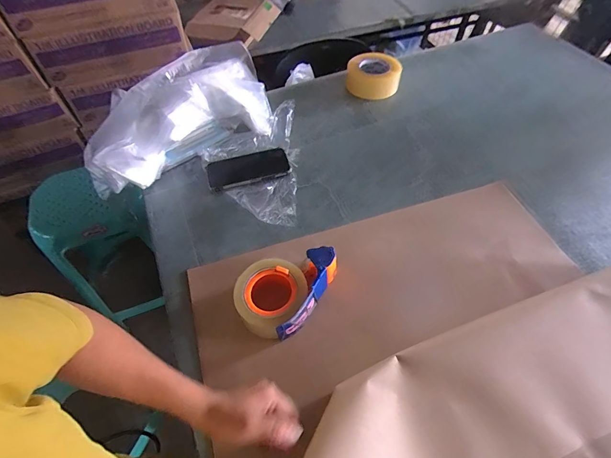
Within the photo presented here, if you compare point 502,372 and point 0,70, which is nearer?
point 502,372

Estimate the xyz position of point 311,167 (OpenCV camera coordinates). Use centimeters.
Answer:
(1.3, -13.1, 73.3)

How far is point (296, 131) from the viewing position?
800 mm

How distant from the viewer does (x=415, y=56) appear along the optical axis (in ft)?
3.204

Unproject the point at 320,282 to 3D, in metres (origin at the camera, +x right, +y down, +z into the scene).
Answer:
(0.022, 0.080, 0.515)

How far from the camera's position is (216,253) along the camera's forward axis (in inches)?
24.10

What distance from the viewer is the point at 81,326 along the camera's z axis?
13.24 inches

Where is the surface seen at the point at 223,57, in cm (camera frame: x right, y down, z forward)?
(-19.5, -40.7, 81.6)

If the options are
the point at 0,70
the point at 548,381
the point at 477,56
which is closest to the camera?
the point at 548,381

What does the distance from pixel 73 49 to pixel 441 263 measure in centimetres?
125.2

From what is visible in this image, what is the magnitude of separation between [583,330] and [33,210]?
1.407m

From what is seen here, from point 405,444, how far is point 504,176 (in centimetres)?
55.8

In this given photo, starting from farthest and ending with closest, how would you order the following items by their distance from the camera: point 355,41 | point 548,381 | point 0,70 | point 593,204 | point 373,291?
point 355,41
point 0,70
point 593,204
point 373,291
point 548,381

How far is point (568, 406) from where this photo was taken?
38.7 centimetres

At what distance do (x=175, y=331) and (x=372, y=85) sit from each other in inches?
29.15

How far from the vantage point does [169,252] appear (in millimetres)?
630

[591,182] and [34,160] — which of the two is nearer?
[591,182]

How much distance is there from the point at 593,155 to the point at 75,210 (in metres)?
1.395

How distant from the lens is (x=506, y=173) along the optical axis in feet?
2.295

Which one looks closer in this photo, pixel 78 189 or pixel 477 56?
pixel 477 56

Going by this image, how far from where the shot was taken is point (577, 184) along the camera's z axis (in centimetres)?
67.7

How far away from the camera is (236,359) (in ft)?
1.670

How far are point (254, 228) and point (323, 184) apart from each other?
0.574 feet
